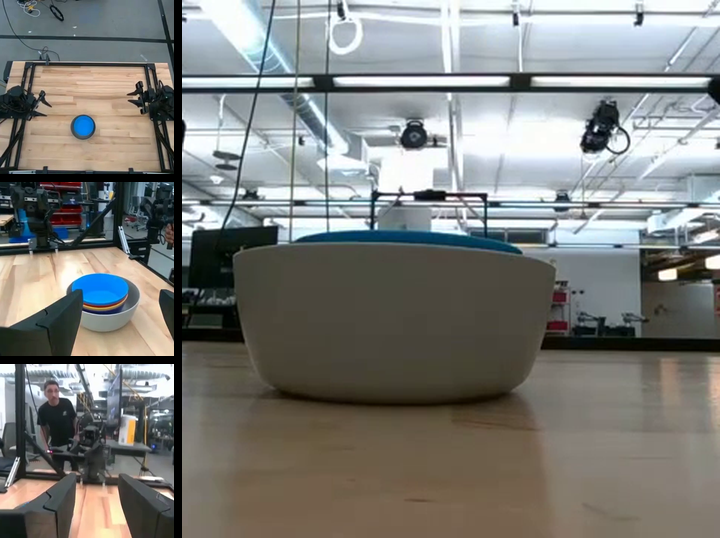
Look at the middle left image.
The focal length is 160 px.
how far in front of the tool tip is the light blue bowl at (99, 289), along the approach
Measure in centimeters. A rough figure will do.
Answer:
24 cm
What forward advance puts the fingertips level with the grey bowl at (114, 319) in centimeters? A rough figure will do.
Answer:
14 cm
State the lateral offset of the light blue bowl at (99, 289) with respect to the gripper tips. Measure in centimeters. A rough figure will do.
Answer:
3 cm to the left
